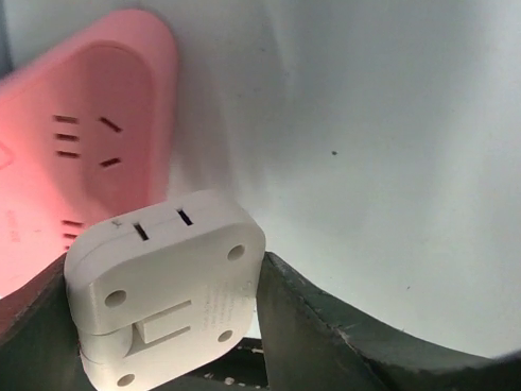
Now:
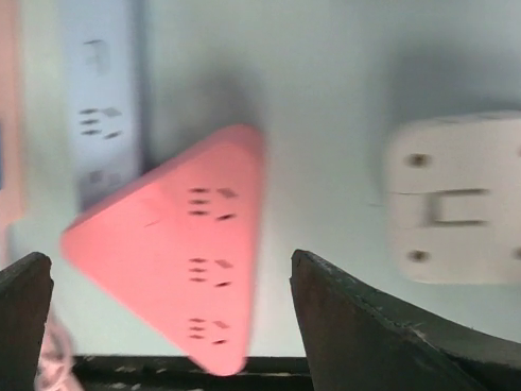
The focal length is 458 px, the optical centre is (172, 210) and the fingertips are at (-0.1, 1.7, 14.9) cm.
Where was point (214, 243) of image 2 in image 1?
[92, 201]
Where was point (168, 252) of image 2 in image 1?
[24, 210]
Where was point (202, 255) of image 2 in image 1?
[75, 217]
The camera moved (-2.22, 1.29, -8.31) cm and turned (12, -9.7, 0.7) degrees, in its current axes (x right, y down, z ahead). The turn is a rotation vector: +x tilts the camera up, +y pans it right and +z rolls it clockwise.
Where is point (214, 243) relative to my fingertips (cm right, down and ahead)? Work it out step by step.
Match in image 1: (92, 201)
Lens distortion: small
Without the rotation = (92, 201) rotated by (-12, 9.7, -0.7) degrees = (170, 298)
Parallax in y = 298 − 243 = 55 px
Pixels from centre = 298 − 210 = 88 px
Depth = (focal length × move down − pixels from centre × move ahead) / parallax = (458 × 1.29 − 88 × (-8.31)) / 55 = (590.82 − (-731.28)) / 55 = 1322.1 / 55 = 24.0 cm
Right of the camera = (x − centre x) × depth / focal length = (214 − 172) × 24.0 / 458 = 2.2 cm
Down from the camera = (y − centre y) × depth / focal length = (243 − 210) × 24.0 / 458 = 1.7 cm
Offset = (right, down, depth) − fingertips = (2.2, 1.7, 24.0) − (-0.1, 1.7, 14.9) = (2.3, 0.0, 9.1) cm
If I closed now, would that point be between the fingertips? no
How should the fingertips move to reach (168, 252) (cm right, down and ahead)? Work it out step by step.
Match in image 1: (24, 210)
Lens distortion: small
Without the rotation = (24, 210) rotated by (-12, 9.7, -0.7) degrees = (104, 307)
Parallax in x = 104 − 168 = -64 px
Pixels from centre = 104 − 172 = -68 px
Depth = (focal length × move right − pixels from centre × move ahead) / parallax = (458 × (-2.22) − (-68) × (-8.31)) / (-64) = (-1016.76 − 565.08) / (-64) = -1581.84 / (-64) = 24.7 cm
Right of the camera = (x − centre x) × depth / focal length = (168 − 172) × 24.7 / 458 = -0.2 cm
Down from the camera = (y − centre y) × depth / focal length = (252 − 210) × 24.7 / 458 = 2.3 cm
Offset = (right, down, depth) − fingertips = (-0.2, 2.3, 24.7) − (-0.1, 1.7, 14.9) = (-0.1, 0.6, 9.8) cm
If I closed now, would that point be between the fingertips? no
